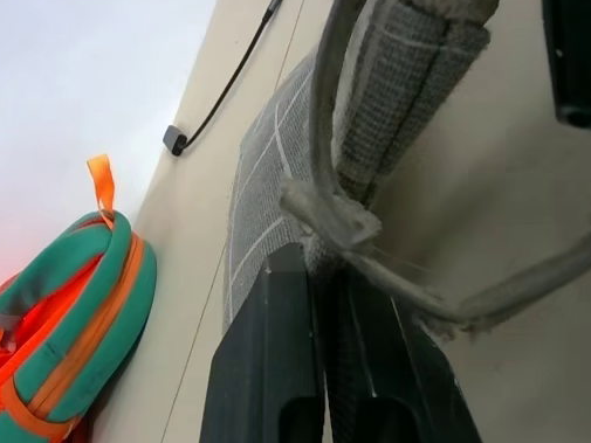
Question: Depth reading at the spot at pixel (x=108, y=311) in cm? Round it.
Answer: The distance between the lens and the spot at pixel (x=108, y=311) is 33 cm.

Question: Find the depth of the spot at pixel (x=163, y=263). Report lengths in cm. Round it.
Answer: Relative to the camera, the spot at pixel (x=163, y=263) sits at a depth of 37 cm.

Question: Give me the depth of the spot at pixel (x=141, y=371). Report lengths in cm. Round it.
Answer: The spot at pixel (x=141, y=371) lies at roughly 32 cm from the camera.

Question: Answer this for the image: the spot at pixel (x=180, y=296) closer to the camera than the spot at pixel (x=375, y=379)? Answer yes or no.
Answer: No

